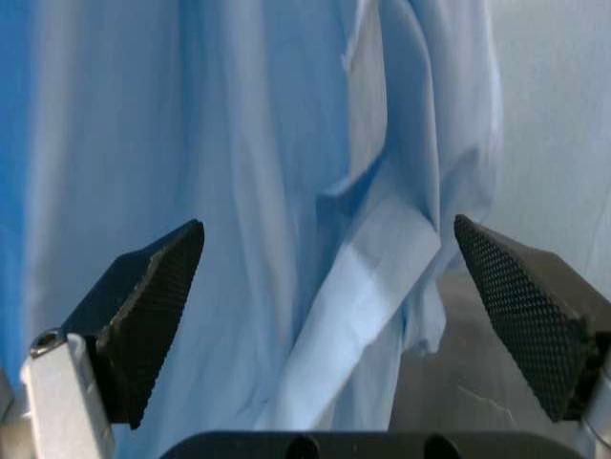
- In this picture, how far from the camera is pixel (545, 85)?
- roughly 16.5 inches
- Range to pixel (581, 188)?
- roughly 17.3 inches
- Distance of pixel (569, 169) relative to pixel (581, 188)?
- roughly 1.1 inches
- What distance separates pixel (569, 169) from the camera?
- roughly 17.3 inches
- How far into the scene is pixel (510, 36), counting from the camera?
- roughly 16.4 inches
- camera to pixel (569, 76) distance pls
- roughly 16.0 inches
- the depth at pixel (530, 143)?
- roughly 17.7 inches
- How far into the scene is pixel (513, 105), counting from the camera?
- roughly 17.3 inches
